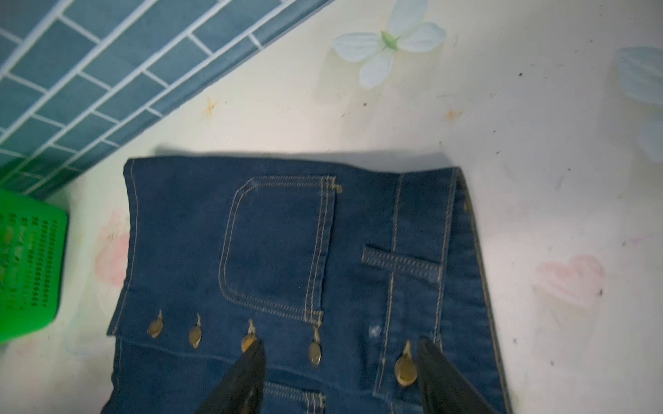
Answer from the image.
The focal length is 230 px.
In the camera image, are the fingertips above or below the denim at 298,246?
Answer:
The fingertips appear below the denim at 298,246 in the camera image.
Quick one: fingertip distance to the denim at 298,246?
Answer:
Something like 146 mm.
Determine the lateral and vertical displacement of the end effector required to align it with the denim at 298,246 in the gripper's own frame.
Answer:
Go 38 mm left and 45 mm down.
